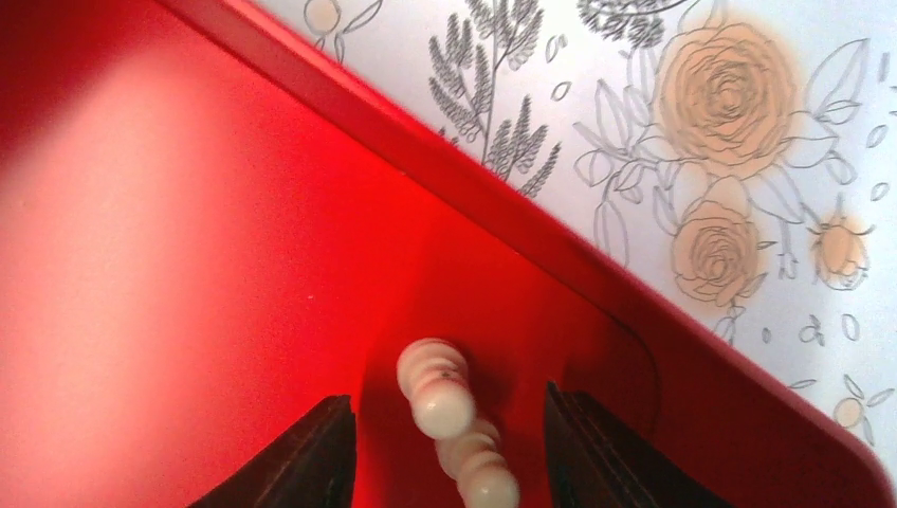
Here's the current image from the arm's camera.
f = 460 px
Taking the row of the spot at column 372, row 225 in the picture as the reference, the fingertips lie below it.
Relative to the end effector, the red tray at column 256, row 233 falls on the left.
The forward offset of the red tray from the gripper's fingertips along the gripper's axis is 19 mm.
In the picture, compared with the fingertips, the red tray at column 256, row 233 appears higher.
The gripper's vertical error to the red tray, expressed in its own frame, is 34 mm up.
